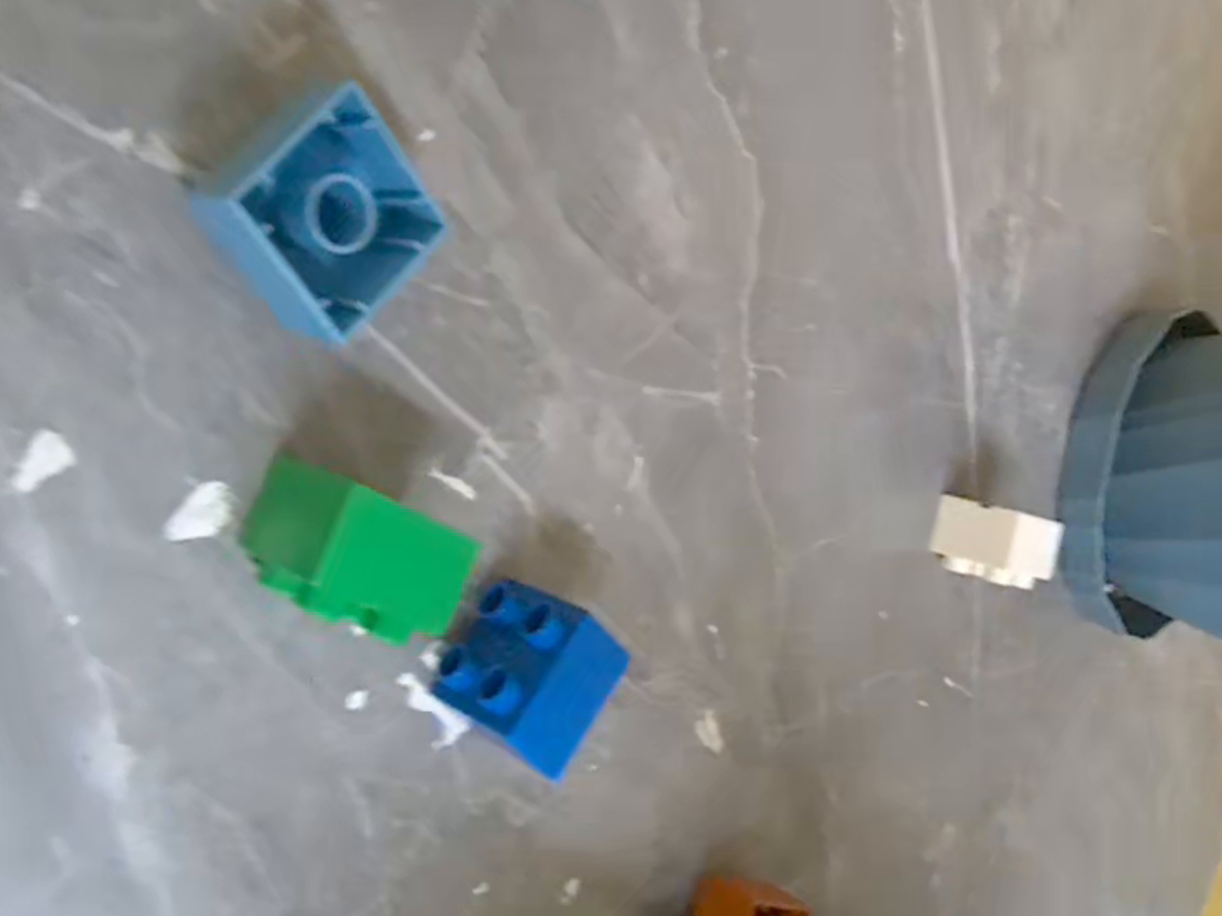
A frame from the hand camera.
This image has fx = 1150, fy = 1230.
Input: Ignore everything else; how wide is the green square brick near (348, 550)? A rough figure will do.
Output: 2 centimeters
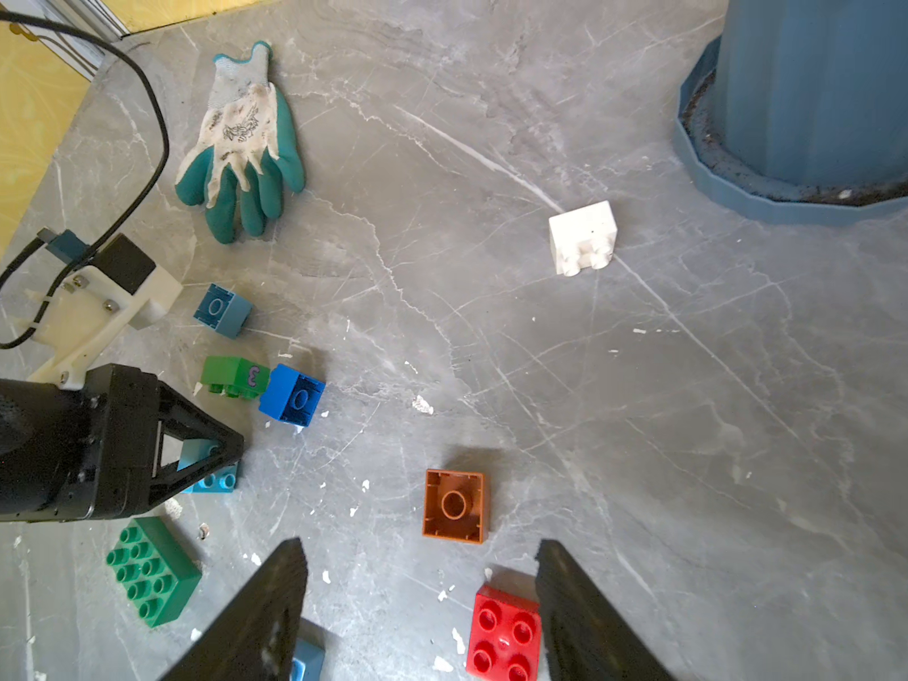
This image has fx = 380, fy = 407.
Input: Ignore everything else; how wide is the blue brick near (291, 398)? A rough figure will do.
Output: 4 centimeters
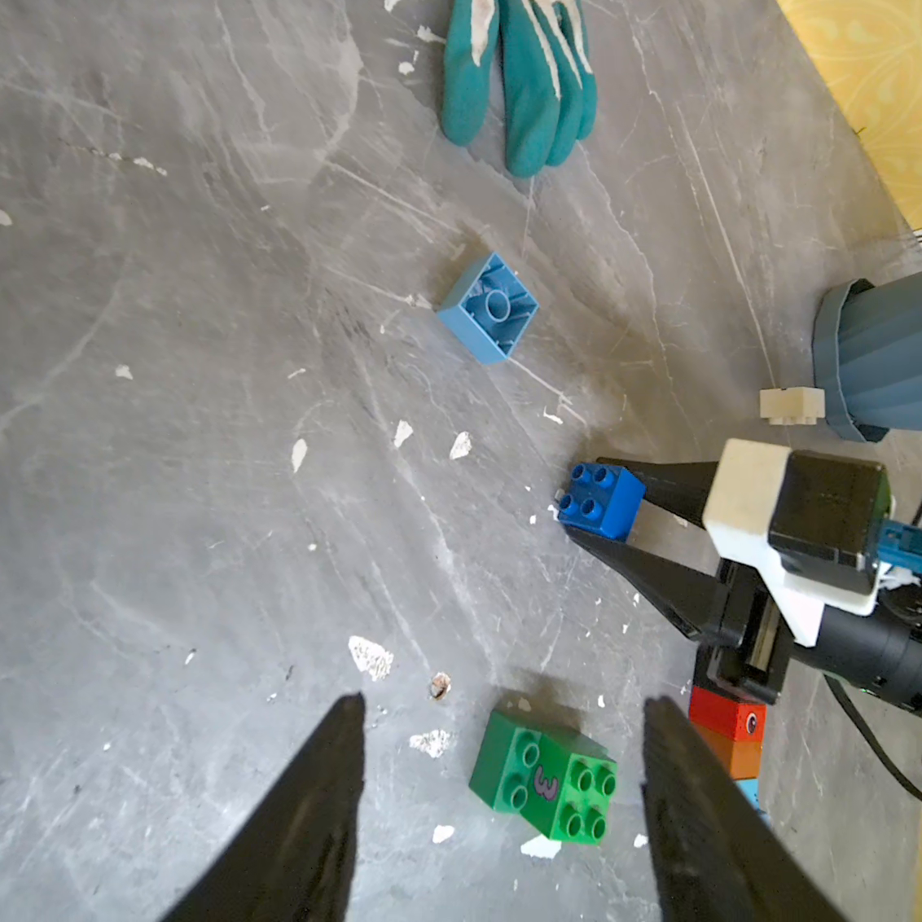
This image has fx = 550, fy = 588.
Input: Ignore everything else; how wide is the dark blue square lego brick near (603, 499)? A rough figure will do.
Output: 3 centimeters
